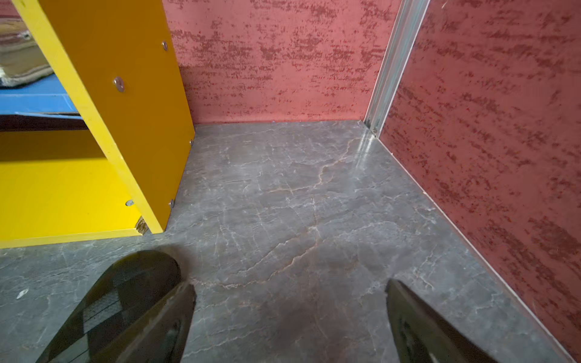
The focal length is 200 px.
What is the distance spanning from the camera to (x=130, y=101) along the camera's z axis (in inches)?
6.87

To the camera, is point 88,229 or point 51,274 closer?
point 51,274

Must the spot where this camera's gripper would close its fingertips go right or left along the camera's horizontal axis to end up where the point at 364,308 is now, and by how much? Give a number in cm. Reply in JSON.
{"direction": "right", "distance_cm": 7.1}

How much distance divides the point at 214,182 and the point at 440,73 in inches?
15.45

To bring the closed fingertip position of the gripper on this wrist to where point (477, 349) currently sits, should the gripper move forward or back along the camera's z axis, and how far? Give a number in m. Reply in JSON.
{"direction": "back", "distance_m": 0.041}

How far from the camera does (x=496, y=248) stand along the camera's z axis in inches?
10.64

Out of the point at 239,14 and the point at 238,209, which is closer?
the point at 238,209

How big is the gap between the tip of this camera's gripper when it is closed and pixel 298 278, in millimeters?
115

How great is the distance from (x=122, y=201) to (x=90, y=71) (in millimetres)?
156

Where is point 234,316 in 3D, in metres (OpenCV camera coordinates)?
(-0.045, 0.112, 0.175)

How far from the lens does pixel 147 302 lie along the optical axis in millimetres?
148

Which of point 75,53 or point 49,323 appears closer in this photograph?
point 75,53

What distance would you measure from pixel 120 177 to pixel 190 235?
88 mm

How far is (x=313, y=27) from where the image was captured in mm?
365

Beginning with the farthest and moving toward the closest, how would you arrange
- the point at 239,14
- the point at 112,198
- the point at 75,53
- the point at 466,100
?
the point at 239,14 > the point at 466,100 > the point at 112,198 > the point at 75,53

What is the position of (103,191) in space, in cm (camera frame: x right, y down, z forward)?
(-22.5, 1.6, 24.9)

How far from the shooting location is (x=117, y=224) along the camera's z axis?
220 mm

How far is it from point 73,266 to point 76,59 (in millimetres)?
182

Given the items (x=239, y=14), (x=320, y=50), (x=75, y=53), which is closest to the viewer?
(x=75, y=53)

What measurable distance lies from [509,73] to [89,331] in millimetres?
463

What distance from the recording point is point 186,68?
1.213ft

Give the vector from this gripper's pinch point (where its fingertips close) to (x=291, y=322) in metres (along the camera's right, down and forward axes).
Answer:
(0.003, 0.066, 0.080)

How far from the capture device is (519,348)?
6.73 inches

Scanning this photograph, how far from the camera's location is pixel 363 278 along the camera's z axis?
0.675 feet

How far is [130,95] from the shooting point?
0.175 m

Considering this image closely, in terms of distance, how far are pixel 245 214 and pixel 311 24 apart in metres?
0.331

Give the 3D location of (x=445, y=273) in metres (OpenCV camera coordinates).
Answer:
(0.167, 0.095, 0.213)
